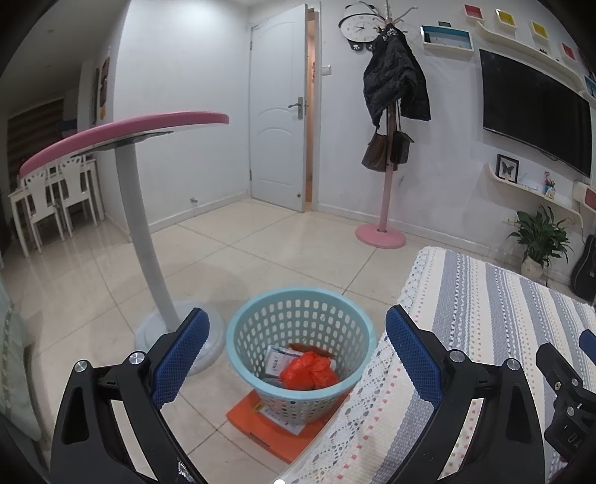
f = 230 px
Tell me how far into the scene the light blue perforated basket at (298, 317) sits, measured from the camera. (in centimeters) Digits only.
52.9
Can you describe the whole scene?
A robot gripper with dark blue pads reaches into a white-walled room with a shiny tiled floor. A basket with a red item inside sits near the middle, between a round-topped pedestal table and a surface covered in striped cloth. Behind them are a white door, a coat stand with a dark jacket and bags, and a wall-mounted television.
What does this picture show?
It shows a bright living room seen from a gripper camera, with a laundry-style basket holding a few items in front of the gripper.
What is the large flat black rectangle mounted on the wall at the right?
A television
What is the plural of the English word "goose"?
Geese
